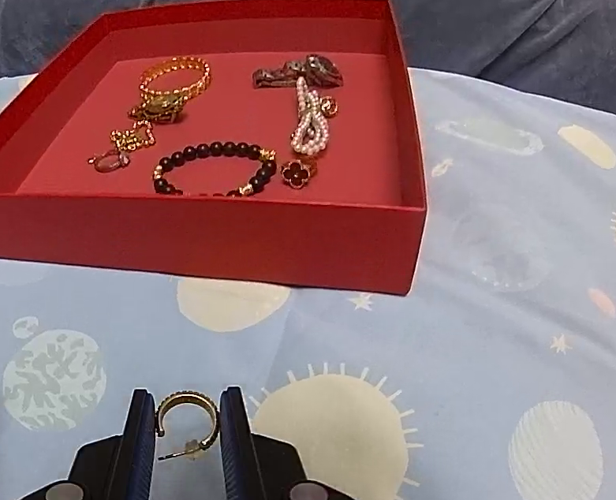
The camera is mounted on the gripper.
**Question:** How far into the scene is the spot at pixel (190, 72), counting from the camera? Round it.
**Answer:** 14in.

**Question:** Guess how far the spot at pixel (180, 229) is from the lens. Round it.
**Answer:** 8in.

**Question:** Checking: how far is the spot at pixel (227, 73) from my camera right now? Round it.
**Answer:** 14in.

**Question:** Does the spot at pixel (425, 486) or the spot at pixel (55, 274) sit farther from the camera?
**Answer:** The spot at pixel (55, 274).

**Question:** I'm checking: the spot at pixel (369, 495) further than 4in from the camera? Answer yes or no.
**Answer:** Yes.

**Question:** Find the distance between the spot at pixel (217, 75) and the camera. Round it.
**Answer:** 14in.

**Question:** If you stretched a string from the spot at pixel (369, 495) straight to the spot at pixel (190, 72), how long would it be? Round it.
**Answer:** 13in.

